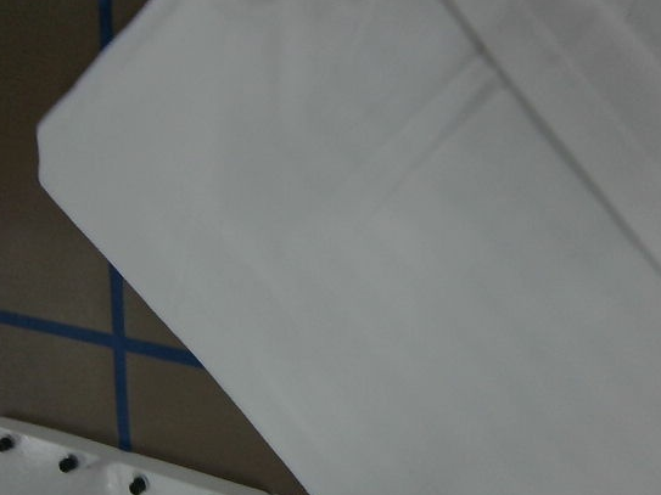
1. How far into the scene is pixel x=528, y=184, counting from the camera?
271 mm
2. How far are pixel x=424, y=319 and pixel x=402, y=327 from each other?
13 mm
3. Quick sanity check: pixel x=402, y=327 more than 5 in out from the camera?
Yes
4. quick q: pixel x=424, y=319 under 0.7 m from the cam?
Yes
